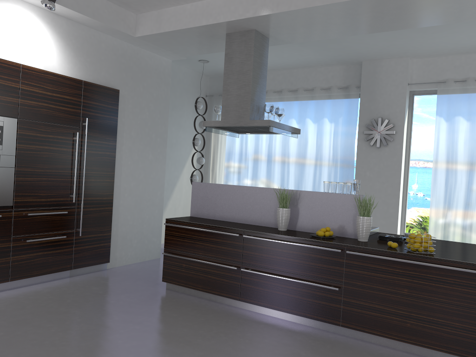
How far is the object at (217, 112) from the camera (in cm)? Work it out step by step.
Opposite edges: (217, 105), (217, 120)
Physical span ≈ 20.4 cm
Apparent span = 120 - 105 = 15 px
Focal length ≈ 410 px
Distance = focal length * physical span / apparent span = 410 * 20.4 / 15 = 557.6 cm
